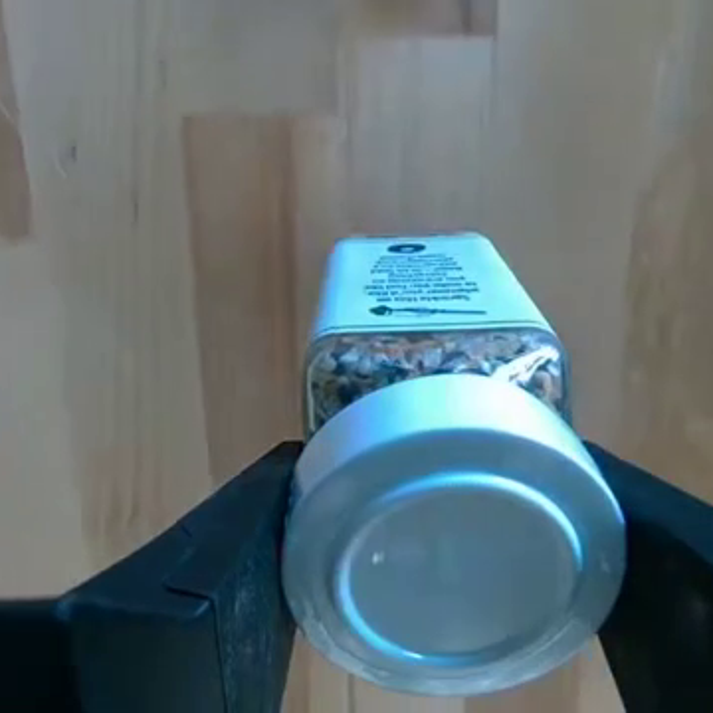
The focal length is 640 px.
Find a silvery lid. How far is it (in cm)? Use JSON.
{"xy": [456, 547], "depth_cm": 8.0}
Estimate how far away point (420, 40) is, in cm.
17.3
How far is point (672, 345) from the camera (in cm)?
20.2
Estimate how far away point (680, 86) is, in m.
0.180
